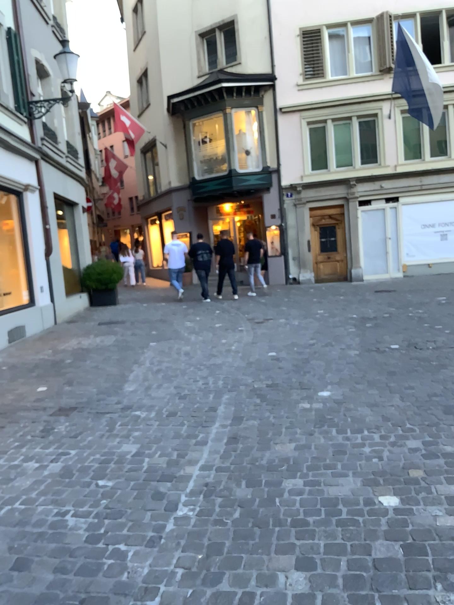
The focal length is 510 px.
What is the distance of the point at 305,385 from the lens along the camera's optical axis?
4.41 m

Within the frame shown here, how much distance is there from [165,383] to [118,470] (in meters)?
1.90

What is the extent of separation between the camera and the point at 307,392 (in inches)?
165

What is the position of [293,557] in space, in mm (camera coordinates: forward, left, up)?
(2039, -269, -1050)

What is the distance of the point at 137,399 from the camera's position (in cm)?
441

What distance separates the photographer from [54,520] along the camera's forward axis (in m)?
2.52

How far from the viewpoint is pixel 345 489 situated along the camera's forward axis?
2533mm

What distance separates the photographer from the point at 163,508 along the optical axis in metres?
2.55

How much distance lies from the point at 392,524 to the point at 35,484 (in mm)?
1945

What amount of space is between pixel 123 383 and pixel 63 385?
1.91ft

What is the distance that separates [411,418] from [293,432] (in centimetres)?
78

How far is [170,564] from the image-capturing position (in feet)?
6.86

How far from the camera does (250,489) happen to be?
2.64 m

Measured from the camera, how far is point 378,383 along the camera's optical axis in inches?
165

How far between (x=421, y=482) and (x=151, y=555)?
1343 millimetres

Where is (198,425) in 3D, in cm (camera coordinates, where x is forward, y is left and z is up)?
(368, 20, -94)

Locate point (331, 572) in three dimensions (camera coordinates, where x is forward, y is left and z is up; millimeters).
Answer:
(1928, -398, -1046)
